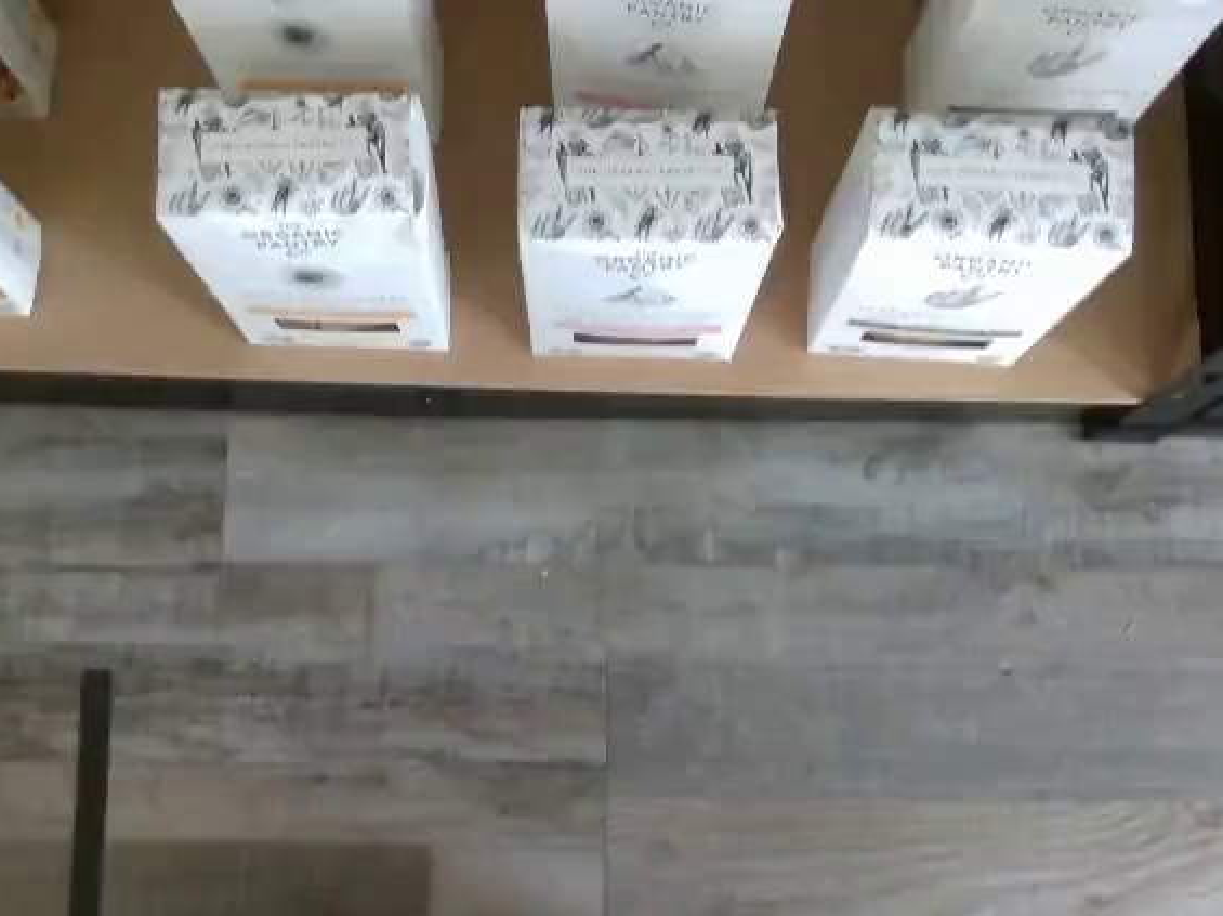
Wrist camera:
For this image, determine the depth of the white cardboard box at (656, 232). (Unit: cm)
60.1
